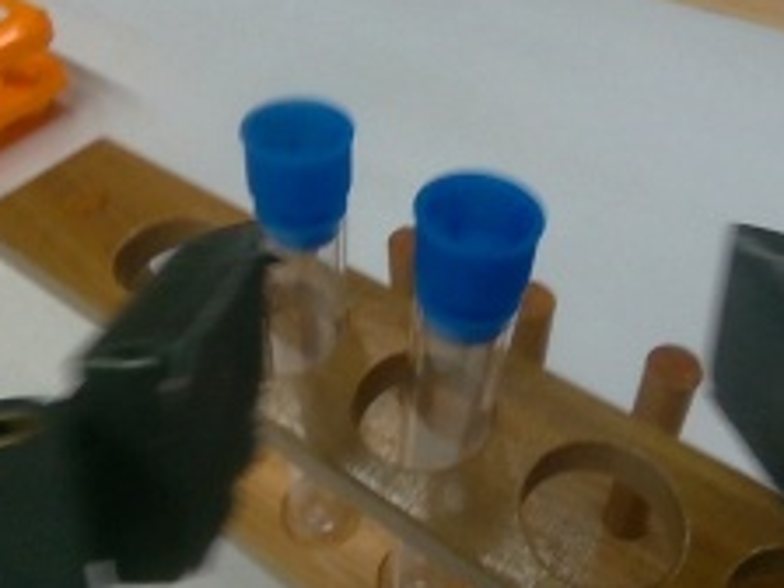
Question: How long does the blue cap at (481, 218) measure from end to end?
Answer: 21 mm

Question: Depth reading at the blue cap at (481, 218)?
A) 138 mm B) 97 mm
Answer: B

Question: Judging by the image, how wide do you think the blue cap at (481, 218) is?
Answer: 13 mm

